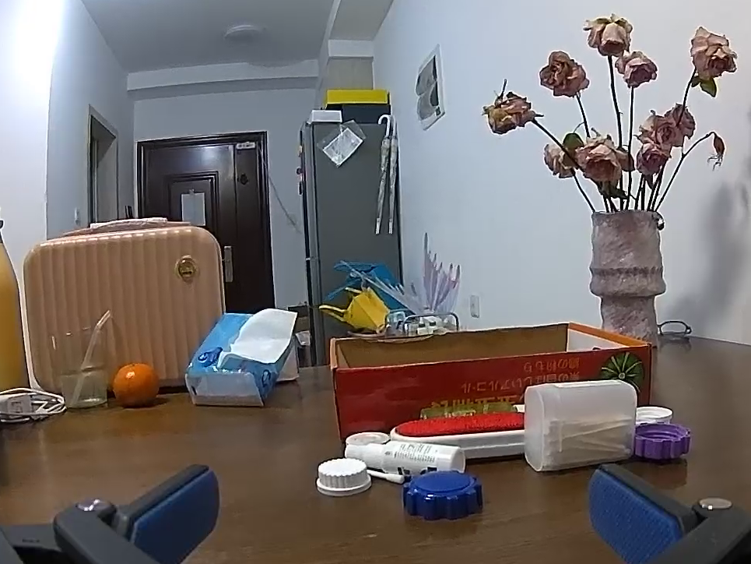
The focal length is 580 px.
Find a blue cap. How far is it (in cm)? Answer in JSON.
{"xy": [436, 494], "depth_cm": 36.5}
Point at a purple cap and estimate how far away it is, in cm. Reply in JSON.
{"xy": [657, 441], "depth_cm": 41.5}
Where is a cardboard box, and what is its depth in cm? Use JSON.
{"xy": [393, 382], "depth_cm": 53.1}
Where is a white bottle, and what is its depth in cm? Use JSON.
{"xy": [401, 459], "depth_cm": 42.6}
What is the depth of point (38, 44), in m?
2.410
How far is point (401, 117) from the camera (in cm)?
320.2
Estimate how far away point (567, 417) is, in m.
0.420
